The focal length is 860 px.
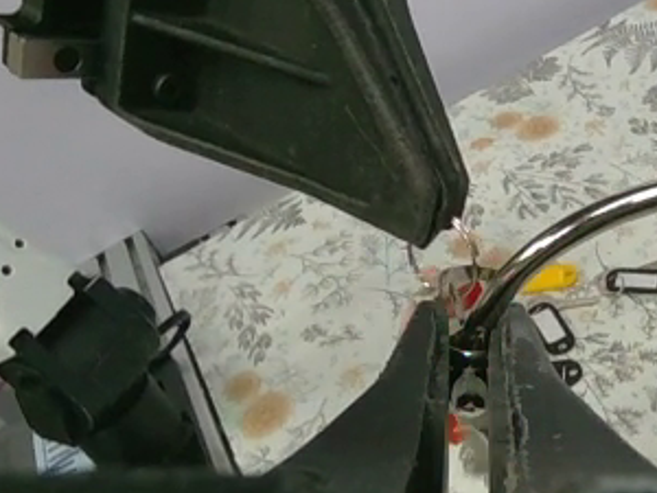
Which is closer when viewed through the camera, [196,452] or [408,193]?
[408,193]

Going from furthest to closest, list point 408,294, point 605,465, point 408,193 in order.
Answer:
point 408,294, point 408,193, point 605,465

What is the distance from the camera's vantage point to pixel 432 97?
0.170 metres

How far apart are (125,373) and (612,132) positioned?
43.8cm

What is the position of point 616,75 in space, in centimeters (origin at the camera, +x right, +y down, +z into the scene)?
(27.3, -16.3, 78.1)

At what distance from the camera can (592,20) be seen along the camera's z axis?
3.092ft

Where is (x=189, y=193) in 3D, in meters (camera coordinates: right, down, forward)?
(-0.135, -0.053, 0.894)

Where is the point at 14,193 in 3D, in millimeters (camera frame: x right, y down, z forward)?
(-282, -49, 839)

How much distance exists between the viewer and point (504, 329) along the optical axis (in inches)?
5.02

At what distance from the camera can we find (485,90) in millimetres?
849

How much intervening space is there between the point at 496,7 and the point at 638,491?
0.917m

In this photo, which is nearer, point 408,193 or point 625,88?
point 408,193

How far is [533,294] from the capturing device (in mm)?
608

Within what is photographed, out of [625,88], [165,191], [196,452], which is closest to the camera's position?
[196,452]

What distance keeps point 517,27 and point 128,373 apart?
1.907 feet

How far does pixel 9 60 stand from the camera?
194 millimetres

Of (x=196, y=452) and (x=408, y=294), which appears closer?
(x=196, y=452)

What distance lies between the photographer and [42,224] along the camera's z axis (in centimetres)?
86.2

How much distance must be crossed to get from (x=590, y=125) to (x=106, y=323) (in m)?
0.437

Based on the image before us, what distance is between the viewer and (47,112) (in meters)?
0.811

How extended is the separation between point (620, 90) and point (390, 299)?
0.988ft

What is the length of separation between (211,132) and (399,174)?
51 millimetres

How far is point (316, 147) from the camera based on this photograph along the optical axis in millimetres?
177
